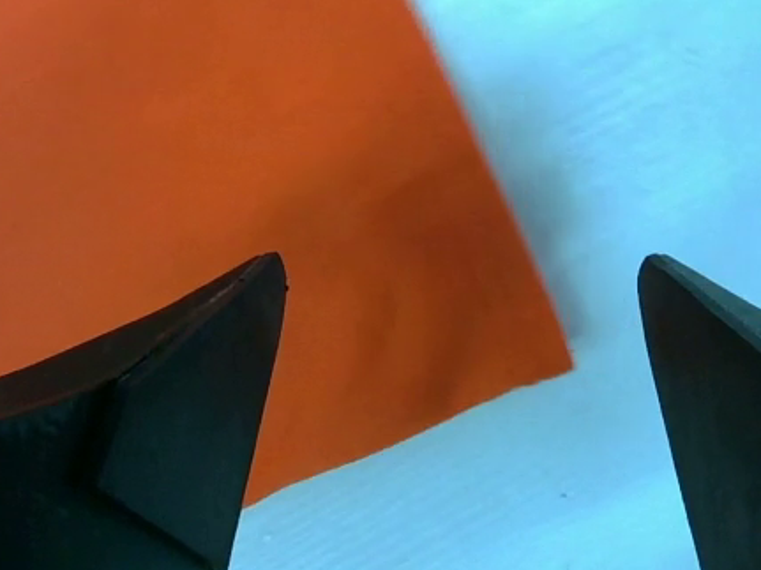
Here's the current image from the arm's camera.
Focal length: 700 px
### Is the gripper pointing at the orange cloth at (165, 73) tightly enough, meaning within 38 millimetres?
no

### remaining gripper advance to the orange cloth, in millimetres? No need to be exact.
53 millimetres

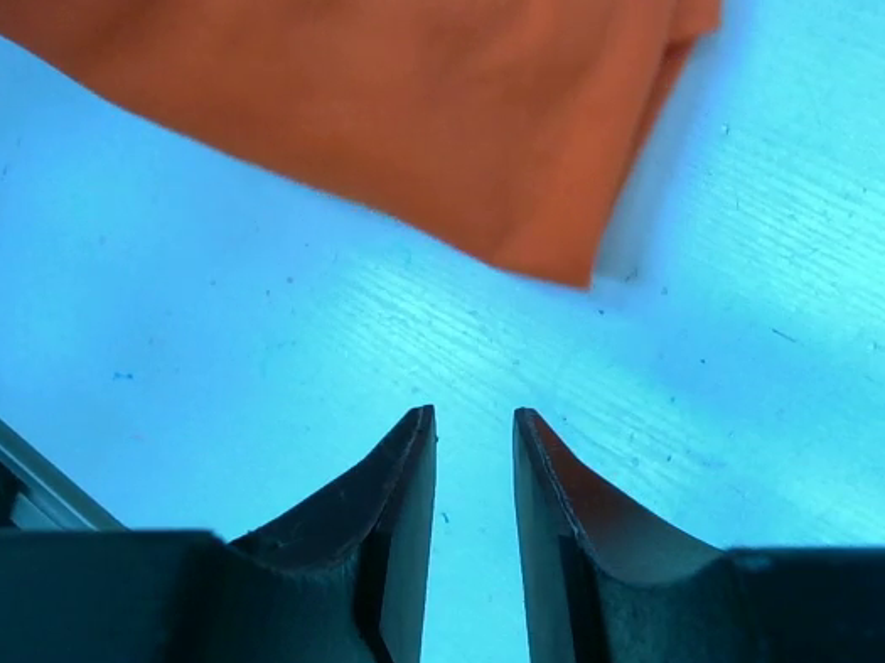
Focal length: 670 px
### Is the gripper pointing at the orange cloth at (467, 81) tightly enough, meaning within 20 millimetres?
yes

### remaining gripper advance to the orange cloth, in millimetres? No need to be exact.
134 millimetres

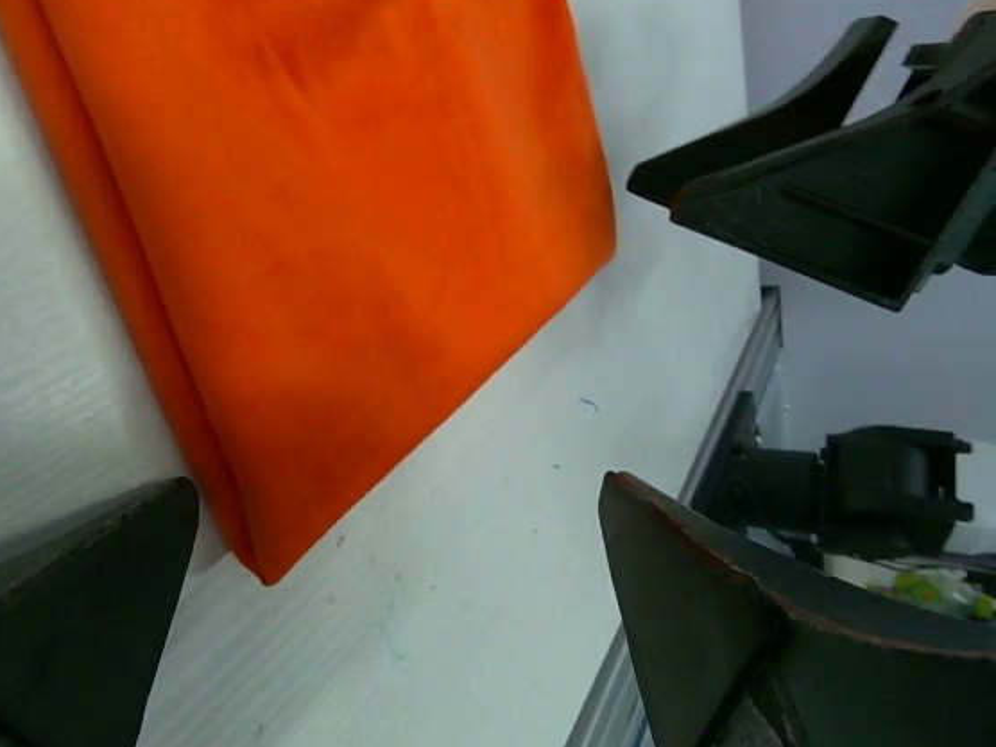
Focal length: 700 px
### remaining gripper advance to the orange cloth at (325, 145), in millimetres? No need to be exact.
70 millimetres

